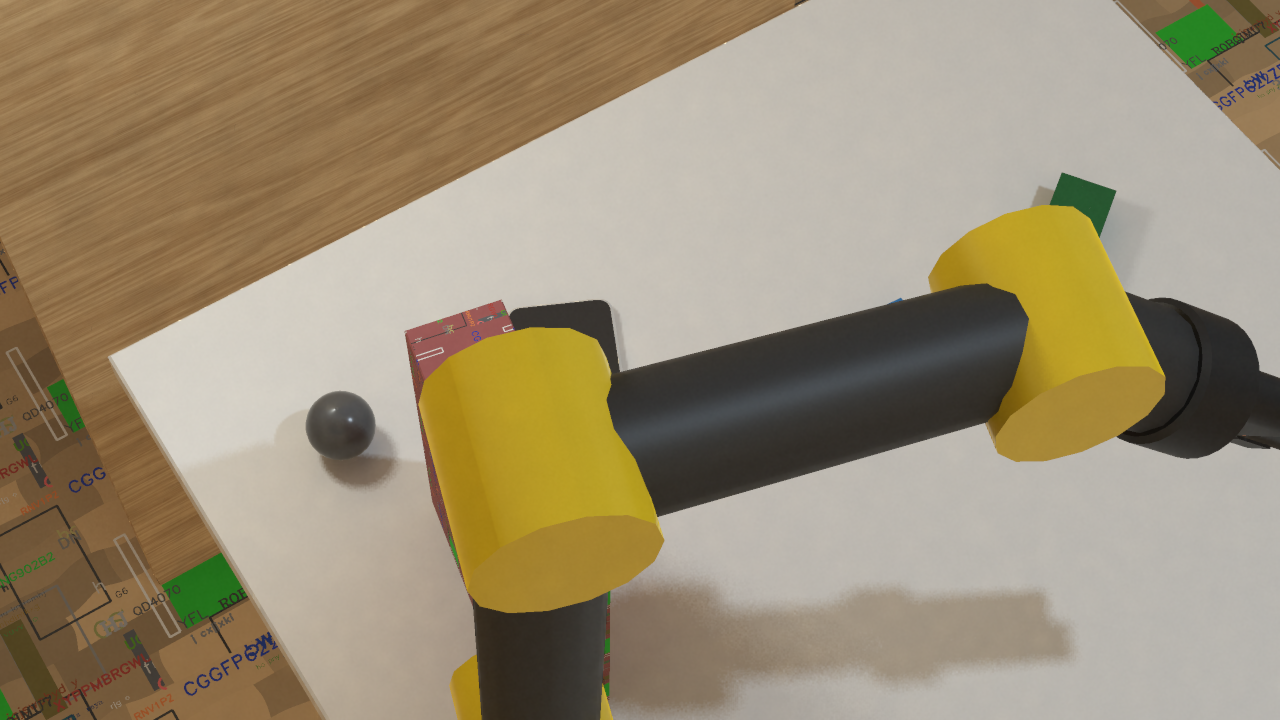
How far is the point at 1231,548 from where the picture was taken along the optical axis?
1.305 metres

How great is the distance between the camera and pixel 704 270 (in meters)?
1.407

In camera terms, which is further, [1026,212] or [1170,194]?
[1170,194]

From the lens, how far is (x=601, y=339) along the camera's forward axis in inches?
53.86

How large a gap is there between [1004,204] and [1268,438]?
1.426ft

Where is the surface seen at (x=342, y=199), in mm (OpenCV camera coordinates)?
(-270, -146, 1842)

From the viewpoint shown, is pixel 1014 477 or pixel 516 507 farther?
pixel 1014 477

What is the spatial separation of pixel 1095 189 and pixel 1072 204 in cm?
2.2

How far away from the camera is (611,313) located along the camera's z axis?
1.379m

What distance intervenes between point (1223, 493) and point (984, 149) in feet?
1.006

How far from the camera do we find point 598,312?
137.9 cm

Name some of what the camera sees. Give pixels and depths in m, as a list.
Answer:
- ball [340,425]: 1.293 m

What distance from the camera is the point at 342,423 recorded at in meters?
1.293

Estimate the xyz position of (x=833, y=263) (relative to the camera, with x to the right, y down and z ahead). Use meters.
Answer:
(0.135, -0.067, 1.412)

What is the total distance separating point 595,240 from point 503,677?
0.541 m

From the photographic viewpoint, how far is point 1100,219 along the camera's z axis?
4.613ft

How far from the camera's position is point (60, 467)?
2.265 metres

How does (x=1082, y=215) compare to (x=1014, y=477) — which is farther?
(x=1014, y=477)
